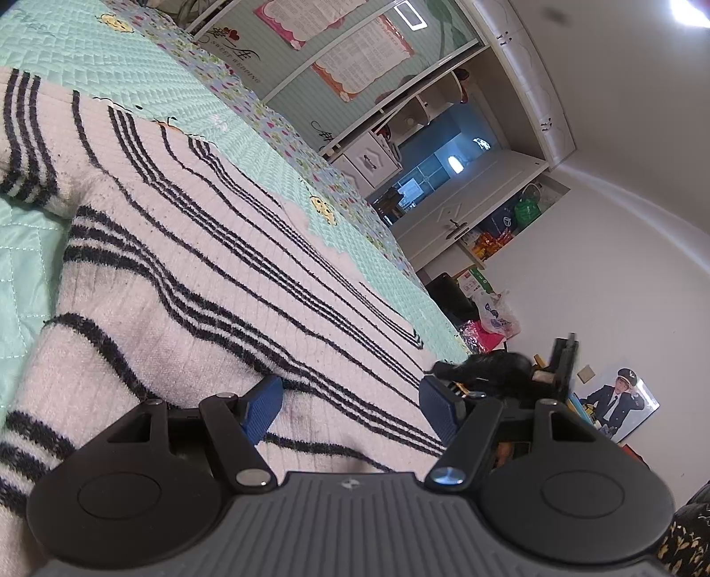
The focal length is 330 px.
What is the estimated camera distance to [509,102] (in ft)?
7.21

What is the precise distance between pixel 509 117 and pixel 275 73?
2.04 m

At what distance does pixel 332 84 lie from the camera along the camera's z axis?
1841mm

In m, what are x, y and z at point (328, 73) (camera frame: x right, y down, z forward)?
(-0.134, -1.486, 1.783)

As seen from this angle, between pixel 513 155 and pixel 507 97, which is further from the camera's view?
pixel 513 155

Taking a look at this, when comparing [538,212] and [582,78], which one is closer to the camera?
[582,78]

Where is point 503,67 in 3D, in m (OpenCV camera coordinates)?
(1.183, -1.781, 1.850)

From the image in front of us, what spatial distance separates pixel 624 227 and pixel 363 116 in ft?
6.75

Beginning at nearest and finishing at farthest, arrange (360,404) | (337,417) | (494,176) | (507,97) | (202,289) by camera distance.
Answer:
(202,289)
(337,417)
(360,404)
(507,97)
(494,176)

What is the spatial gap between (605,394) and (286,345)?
1932mm

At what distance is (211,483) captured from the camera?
0.06 metres

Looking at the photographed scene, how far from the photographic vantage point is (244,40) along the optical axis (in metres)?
1.51

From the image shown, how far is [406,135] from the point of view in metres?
2.61

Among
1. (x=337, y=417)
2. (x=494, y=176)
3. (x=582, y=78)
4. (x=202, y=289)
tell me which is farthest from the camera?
(x=494, y=176)

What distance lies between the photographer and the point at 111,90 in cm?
19.6

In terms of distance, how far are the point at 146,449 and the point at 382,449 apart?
0.14 meters

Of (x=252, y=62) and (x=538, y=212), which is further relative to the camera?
(x=538, y=212)

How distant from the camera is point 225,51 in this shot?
1.53m

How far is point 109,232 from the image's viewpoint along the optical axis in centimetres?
10.2

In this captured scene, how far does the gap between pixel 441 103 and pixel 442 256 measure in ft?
4.44

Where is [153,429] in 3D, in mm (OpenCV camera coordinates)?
(-51, 34, 70)

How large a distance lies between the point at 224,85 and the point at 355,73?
1500 mm

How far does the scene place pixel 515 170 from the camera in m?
2.51
